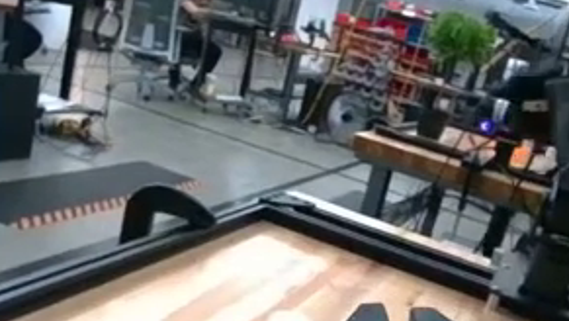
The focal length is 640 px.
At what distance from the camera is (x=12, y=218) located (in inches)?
116.10

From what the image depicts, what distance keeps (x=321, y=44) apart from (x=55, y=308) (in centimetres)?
482.3

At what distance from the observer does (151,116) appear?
5.265 m

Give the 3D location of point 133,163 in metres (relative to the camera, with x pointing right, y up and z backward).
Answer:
(-0.932, -0.028, -4.101)

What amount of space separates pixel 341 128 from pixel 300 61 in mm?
702

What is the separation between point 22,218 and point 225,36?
9.403 ft

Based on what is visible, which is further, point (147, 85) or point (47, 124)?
point (147, 85)

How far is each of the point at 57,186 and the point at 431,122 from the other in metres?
2.203

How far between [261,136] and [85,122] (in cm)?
142.1

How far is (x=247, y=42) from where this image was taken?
5.326 metres

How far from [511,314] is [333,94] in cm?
438.2

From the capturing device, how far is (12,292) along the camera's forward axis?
19.54 inches

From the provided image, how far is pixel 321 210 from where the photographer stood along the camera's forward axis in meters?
0.869

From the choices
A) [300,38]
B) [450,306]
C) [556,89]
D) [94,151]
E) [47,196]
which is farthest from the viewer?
[300,38]

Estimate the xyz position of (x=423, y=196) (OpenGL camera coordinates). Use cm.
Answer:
(49.4, -12.8, -221.4)

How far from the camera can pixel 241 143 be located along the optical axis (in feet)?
16.409

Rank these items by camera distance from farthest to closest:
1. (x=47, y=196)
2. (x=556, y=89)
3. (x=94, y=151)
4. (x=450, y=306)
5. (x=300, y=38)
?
1. (x=300, y=38)
2. (x=94, y=151)
3. (x=47, y=196)
4. (x=450, y=306)
5. (x=556, y=89)

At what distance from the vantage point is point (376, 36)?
4.679 m

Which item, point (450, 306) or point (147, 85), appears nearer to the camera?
point (450, 306)

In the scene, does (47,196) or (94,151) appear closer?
(47,196)

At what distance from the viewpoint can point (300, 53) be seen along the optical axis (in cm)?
525.3

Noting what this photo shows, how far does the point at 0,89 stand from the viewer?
140.50 inches

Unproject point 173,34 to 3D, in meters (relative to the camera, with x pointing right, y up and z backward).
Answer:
(-0.828, 0.941, -5.035)
